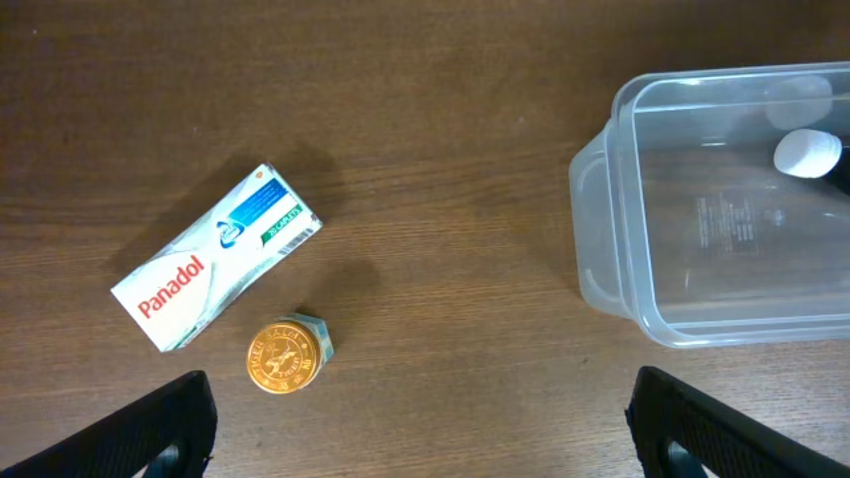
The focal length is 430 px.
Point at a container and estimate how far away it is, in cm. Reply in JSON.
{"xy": [712, 237], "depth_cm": 30.5}
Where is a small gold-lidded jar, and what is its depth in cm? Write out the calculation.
Location: (290, 351)
Edge pixels: (273, 324), (307, 384)
Span in the image = sqrt((307 - 273)^2 + (384 - 324)^2) = 69 px
Real span ≈ 3.8 cm
Depth = focal length * real span / span in the image = 430 * 3.8 / 69 = 23.7 cm
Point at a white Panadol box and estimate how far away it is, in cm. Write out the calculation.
Location: (183, 286)
Edge pixels: (139, 324), (296, 194)
Span in the image = sqrt((296 - 139)^2 + (324 - 194)^2) = 204 px
Real span ≈ 12.0 cm
Depth = focal length * real span / span in the image = 430 * 12.0 / 204 = 25.3 cm
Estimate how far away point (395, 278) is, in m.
0.29
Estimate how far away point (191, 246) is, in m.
0.26
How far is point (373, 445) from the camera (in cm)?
28.1
